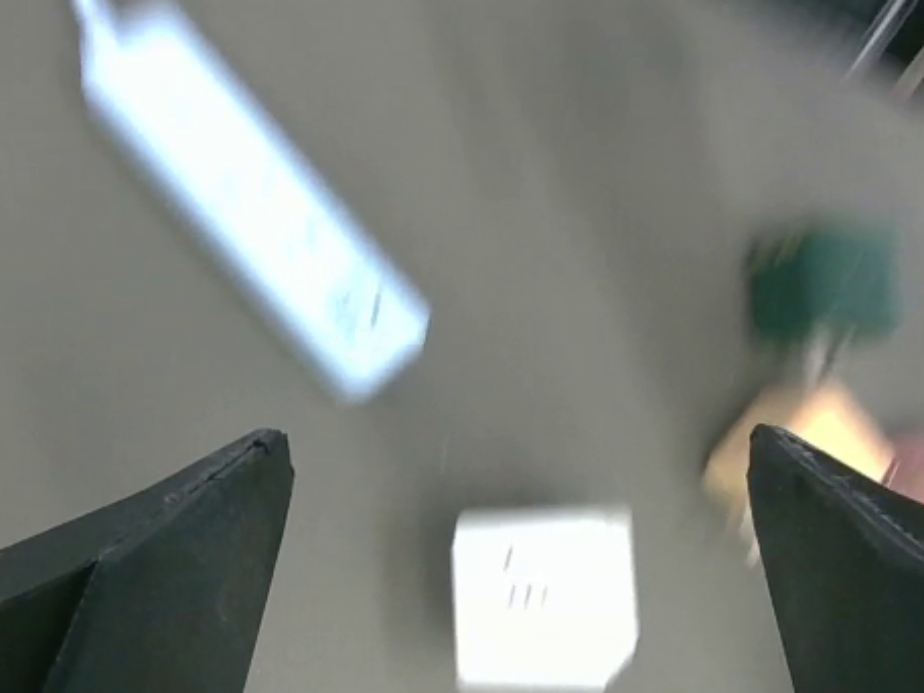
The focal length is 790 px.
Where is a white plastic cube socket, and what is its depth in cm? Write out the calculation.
Pixel: (544, 578)
Opposite edges: (455, 607), (636, 600)
Size in pixels = √((636 - 455)² + (607 - 600)²) = 181 px
Physical size ≈ 7.3 cm
Distance = focal length · physical size / size in pixels = 790 · 7.3 / 181 = 31.9 cm
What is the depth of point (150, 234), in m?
0.336
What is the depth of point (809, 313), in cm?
39.4
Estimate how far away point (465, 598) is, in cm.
30.3
